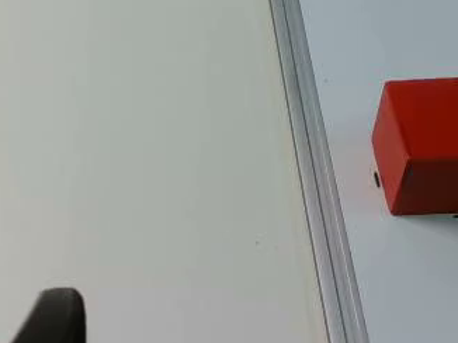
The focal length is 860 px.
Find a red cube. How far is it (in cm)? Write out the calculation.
Position in the image: (443, 146)
Edge pixels: (442, 78), (442, 214)
Size in the image = 214 - 78 = 136 px
Physical size ≈ 6.9 cm
Depth = focal length * physical size / size in the image = 860 * 6.9 / 136 = 43.6 cm
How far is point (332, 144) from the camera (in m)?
0.480
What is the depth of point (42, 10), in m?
0.568
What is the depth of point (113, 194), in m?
0.467
